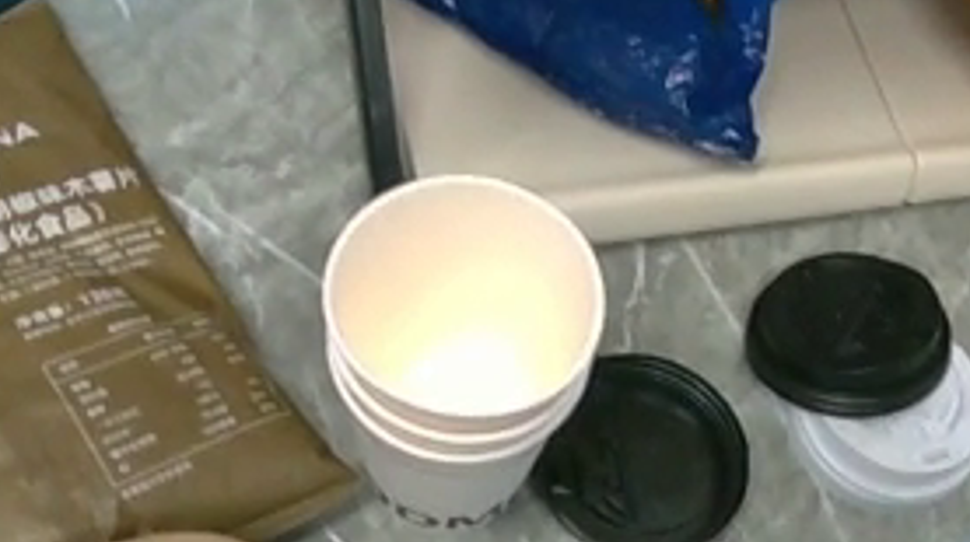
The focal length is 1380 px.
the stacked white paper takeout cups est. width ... 84 mm
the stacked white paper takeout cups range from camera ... 448 mm
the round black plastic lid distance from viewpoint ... 573 mm
